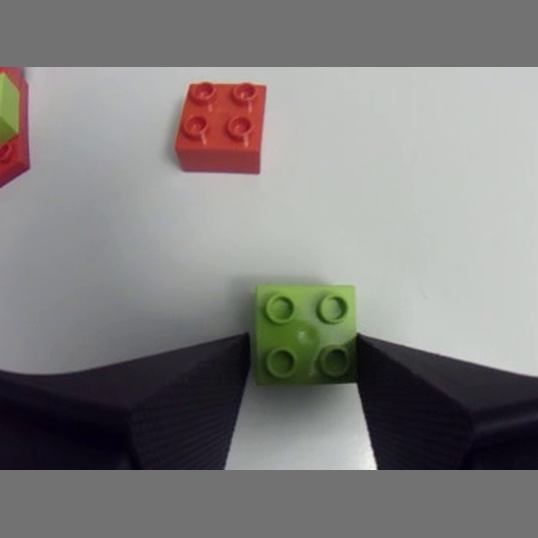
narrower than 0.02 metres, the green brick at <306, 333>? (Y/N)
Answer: N.
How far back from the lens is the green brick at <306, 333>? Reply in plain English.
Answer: In camera coordinates, the green brick at <306, 333> has a depth of 0.099 metres.
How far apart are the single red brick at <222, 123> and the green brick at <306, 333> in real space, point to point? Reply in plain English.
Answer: distance from the single red brick at <222, 123> to the green brick at <306, 333> is roughly 0.078 metres
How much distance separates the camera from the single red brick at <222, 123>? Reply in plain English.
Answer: The single red brick at <222, 123> appears at a camera distance of 0.118 metres.
